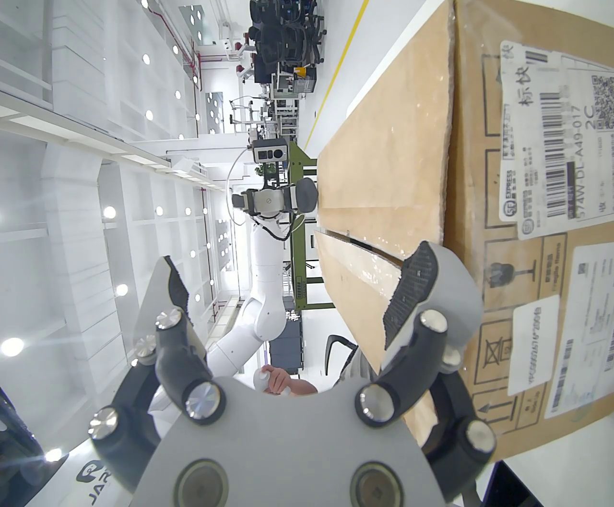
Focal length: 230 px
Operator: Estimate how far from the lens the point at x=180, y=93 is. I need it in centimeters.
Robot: 596 centimeters
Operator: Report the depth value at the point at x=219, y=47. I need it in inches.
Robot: 236 inches
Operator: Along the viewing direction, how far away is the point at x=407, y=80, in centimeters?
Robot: 10 centimeters
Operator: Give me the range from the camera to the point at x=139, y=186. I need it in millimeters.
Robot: 4935 millimeters
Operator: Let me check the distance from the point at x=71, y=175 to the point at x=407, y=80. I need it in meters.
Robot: 5.32 meters
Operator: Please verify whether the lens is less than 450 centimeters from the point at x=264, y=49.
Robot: Yes
